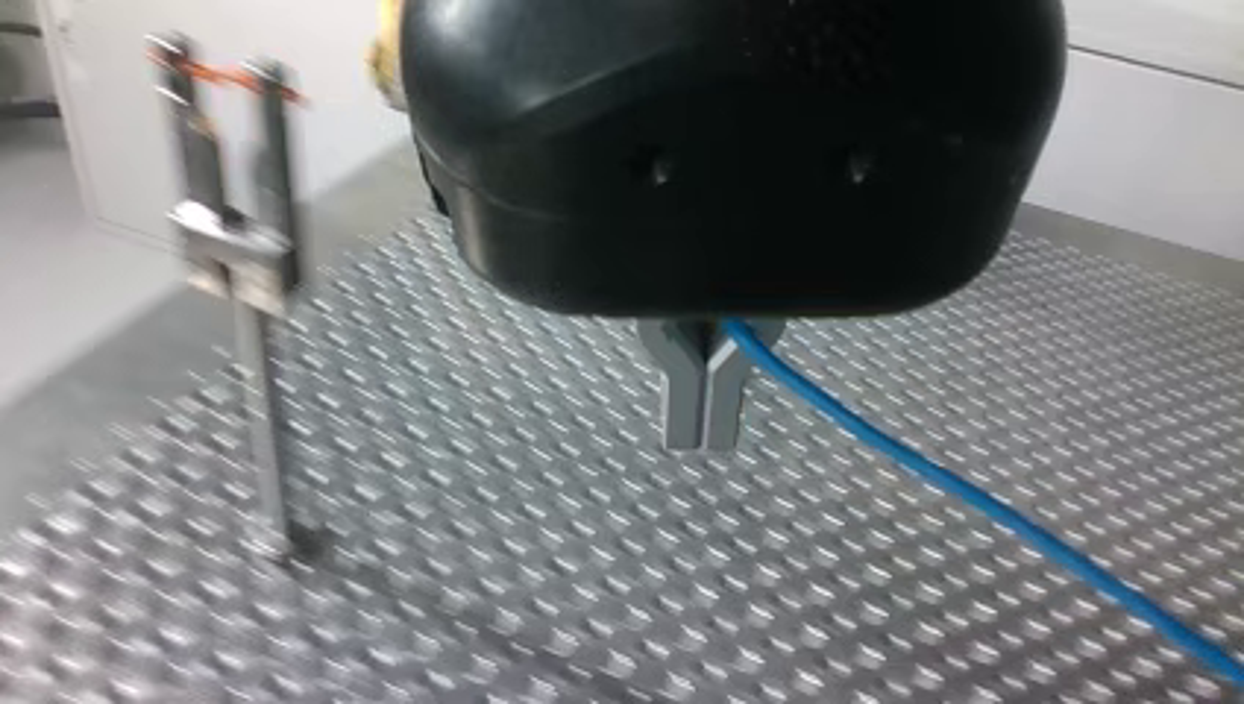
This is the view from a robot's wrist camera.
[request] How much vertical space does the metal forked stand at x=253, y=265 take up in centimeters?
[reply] 16.6 centimetres.
